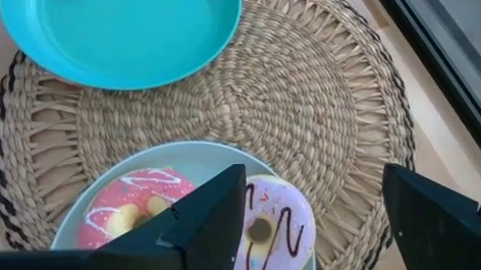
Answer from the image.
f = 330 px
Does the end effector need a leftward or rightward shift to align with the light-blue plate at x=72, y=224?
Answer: Left
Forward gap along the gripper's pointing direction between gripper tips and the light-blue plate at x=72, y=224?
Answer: ~9.2 cm
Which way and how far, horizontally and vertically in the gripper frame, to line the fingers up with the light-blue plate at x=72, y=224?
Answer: 16.1 cm to the left and 8.8 cm down
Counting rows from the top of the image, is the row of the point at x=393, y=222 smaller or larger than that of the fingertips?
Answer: Larger
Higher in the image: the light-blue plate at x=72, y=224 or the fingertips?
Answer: The fingertips
